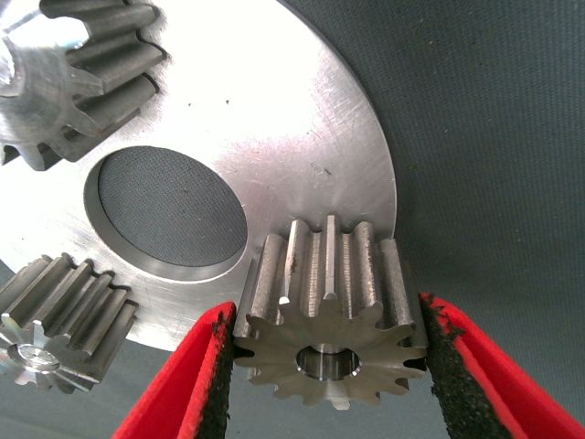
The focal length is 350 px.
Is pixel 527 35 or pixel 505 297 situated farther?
pixel 505 297

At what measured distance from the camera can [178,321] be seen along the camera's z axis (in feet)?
0.443

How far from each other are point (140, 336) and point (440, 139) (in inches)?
5.28

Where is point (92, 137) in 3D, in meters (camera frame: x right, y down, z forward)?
(-0.041, -0.015, 0.069)

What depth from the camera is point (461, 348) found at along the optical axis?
0.072 m

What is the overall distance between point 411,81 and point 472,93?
15mm

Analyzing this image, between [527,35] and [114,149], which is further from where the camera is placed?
[114,149]

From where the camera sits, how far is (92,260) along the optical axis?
0.394ft

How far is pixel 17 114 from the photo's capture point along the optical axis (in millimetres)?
62

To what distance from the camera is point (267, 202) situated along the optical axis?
0.099 meters

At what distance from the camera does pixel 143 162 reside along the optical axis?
10.3 centimetres

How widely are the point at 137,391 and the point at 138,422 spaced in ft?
0.508

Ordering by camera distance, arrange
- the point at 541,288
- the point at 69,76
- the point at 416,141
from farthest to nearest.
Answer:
the point at 541,288 → the point at 416,141 → the point at 69,76

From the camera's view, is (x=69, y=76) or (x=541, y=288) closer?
(x=69, y=76)

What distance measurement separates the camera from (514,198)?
0.318ft

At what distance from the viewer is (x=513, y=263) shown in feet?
0.359

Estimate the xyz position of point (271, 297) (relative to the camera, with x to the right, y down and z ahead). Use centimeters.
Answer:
(-0.6, 2.0, 8.3)

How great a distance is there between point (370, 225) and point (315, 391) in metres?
0.047

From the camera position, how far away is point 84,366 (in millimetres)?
112

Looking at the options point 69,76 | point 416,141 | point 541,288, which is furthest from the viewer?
point 541,288

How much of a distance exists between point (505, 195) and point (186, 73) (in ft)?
0.292

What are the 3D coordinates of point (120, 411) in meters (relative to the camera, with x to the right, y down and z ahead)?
(-0.104, 0.115, 0.203)

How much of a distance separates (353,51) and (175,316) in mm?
111
